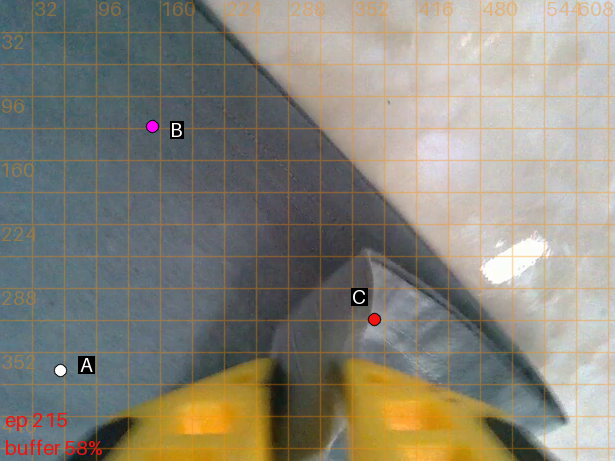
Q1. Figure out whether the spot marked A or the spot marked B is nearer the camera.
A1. The spot marked B.

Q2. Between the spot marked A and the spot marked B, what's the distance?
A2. 0.111 m.

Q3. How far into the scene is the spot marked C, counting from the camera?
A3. 0.126 m.

